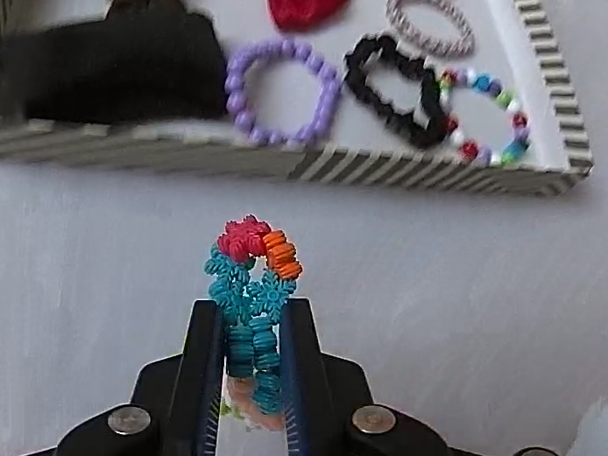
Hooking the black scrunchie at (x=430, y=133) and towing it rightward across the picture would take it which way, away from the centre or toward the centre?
away from the centre
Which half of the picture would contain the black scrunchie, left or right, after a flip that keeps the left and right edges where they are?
right
